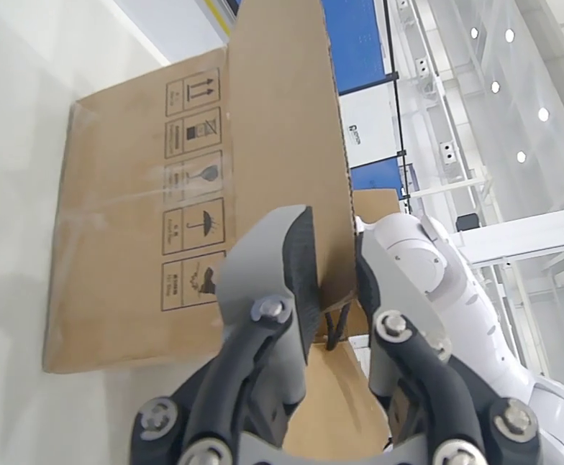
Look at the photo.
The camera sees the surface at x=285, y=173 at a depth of 171 mm.
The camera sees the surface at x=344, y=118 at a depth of 3397 mm.
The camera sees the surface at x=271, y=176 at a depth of 180 mm.
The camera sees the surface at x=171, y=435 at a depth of 71 mm.
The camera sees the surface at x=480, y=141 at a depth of 5849 mm.
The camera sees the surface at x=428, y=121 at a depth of 6073 mm.
